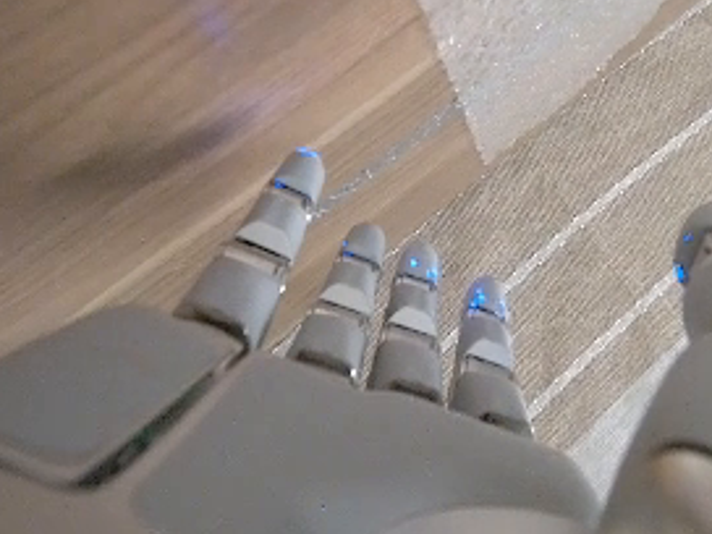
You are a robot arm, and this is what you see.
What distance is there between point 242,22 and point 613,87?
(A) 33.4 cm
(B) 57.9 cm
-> (B) 57.9 cm
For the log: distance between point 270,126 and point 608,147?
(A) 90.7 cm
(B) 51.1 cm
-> (B) 51.1 cm
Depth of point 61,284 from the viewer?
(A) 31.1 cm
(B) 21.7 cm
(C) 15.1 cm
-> (B) 21.7 cm
